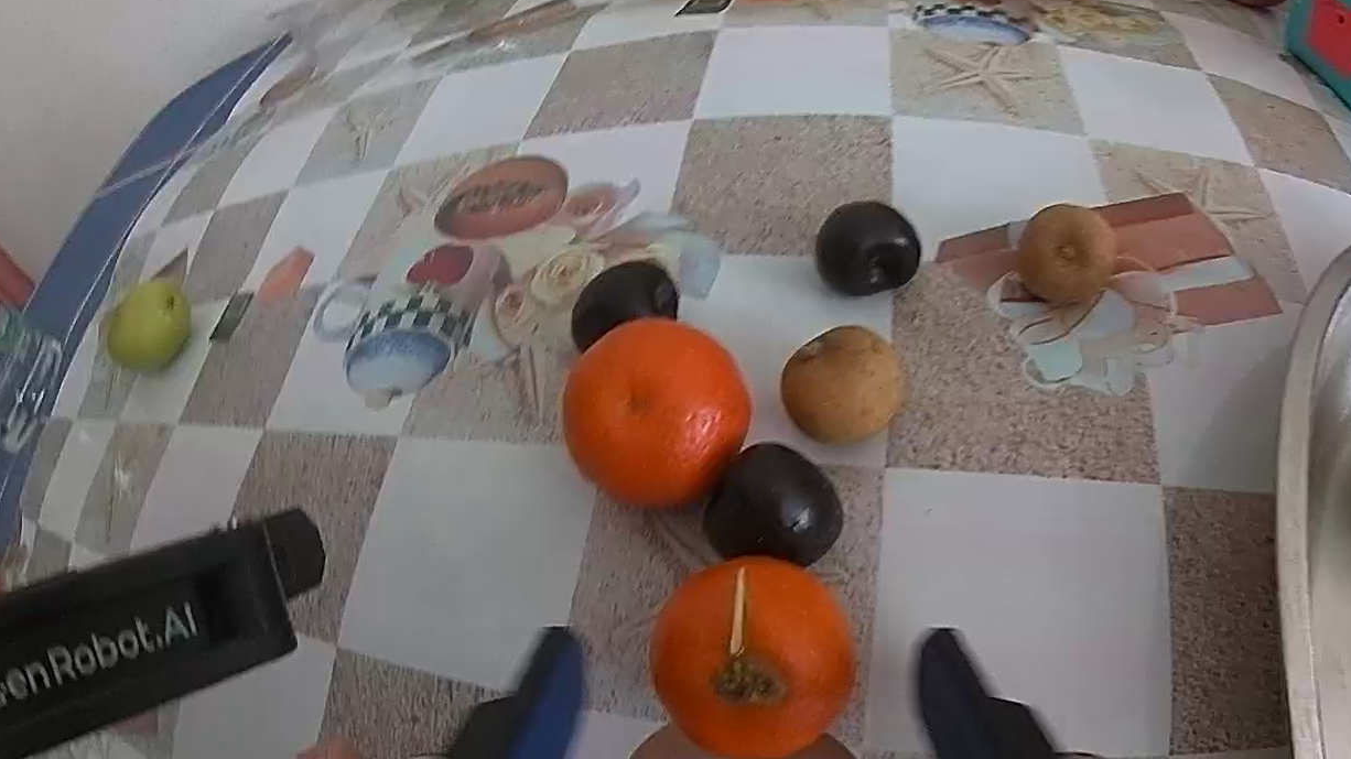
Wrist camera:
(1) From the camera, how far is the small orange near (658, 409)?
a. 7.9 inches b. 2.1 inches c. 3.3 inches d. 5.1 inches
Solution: d.
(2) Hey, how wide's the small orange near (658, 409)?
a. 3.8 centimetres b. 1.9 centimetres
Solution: a.
